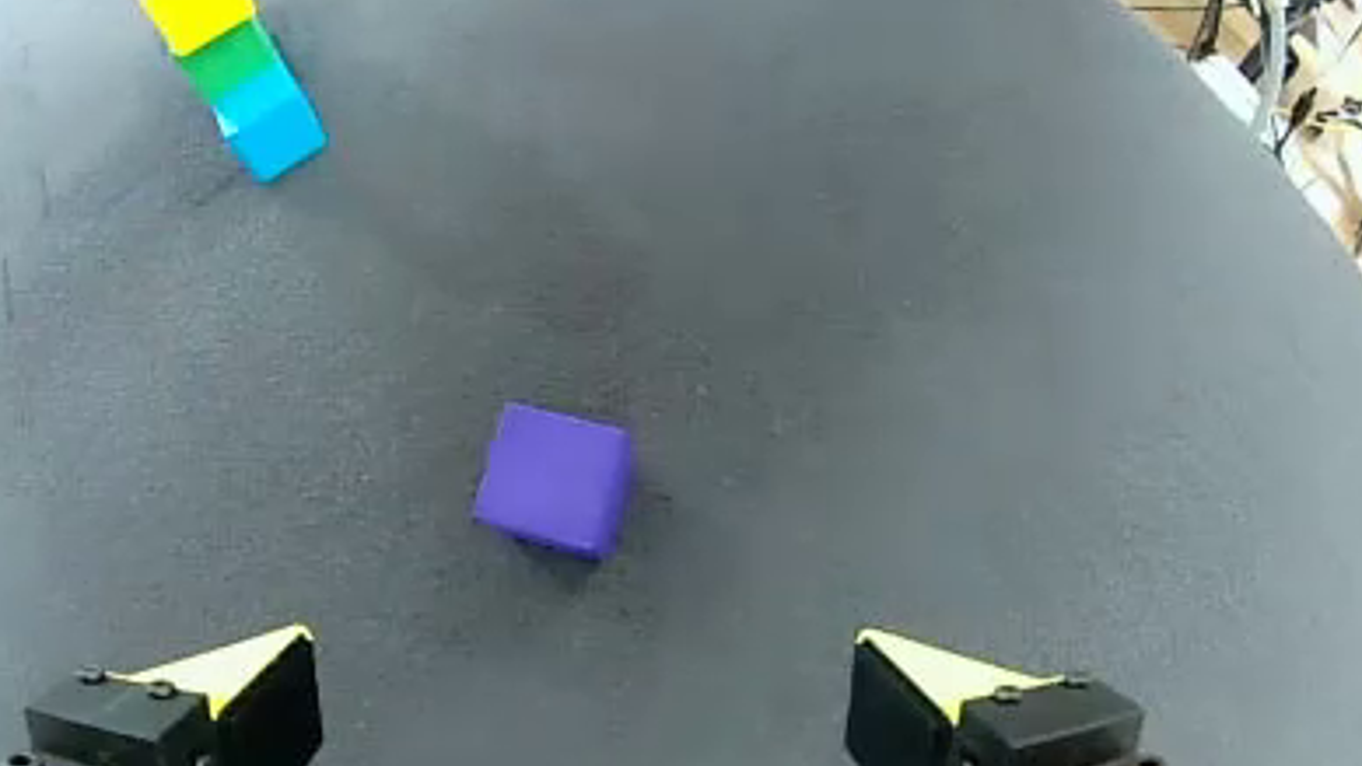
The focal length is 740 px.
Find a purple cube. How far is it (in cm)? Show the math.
Position in the image: (554, 480)
Endpoints: (487, 463), (629, 501)
Size in pixels = sqrt((629 - 487)^2 + (501 - 463)^2) = 147 px
True size ≈ 3.5 cm
Depth = focal length * true size / size in pixels = 740 * 3.5 / 147 = 17.6 cm
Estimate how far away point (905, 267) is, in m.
0.21
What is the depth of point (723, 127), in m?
0.24
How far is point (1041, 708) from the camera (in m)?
0.07
